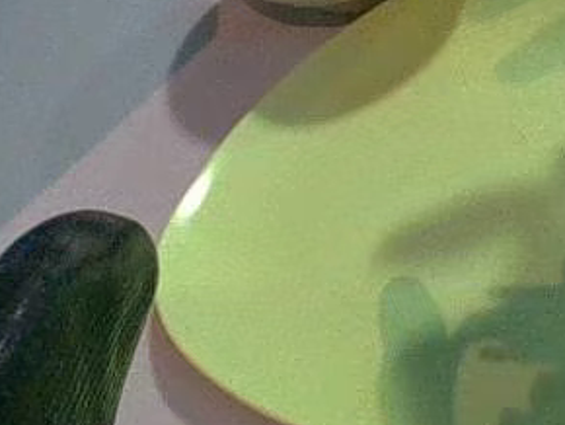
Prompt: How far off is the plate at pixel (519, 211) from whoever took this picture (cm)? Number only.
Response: 26.7

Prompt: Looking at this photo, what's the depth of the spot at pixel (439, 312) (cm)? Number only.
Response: 25.2

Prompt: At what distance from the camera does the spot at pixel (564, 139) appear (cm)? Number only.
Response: 27.7

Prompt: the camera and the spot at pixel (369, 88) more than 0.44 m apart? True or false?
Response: False

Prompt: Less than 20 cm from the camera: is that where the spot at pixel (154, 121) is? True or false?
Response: False

